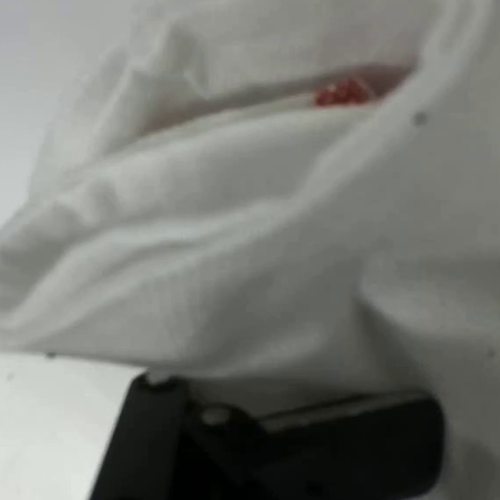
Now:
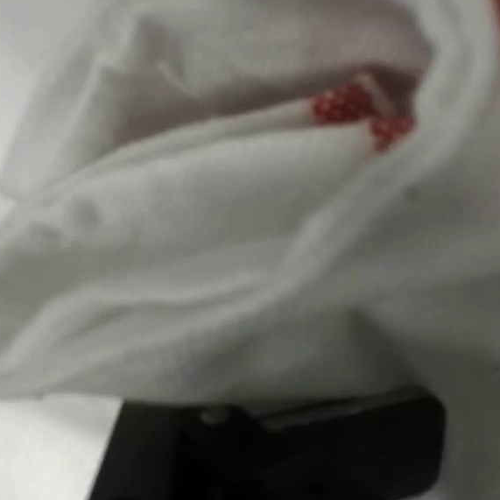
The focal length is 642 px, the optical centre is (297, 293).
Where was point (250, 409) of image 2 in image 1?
moved
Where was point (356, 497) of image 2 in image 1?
on the gripper
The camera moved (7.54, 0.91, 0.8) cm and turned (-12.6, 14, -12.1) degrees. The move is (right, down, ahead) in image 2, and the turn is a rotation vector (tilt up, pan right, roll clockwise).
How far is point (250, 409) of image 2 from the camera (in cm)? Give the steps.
Match in image 1: it moved, so can't triangulate
Depth ≈ 13.3 cm
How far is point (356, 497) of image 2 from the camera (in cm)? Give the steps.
Match in image 1: it moves with the camera, so can't triangulate
Depth ≈ 9.3 cm
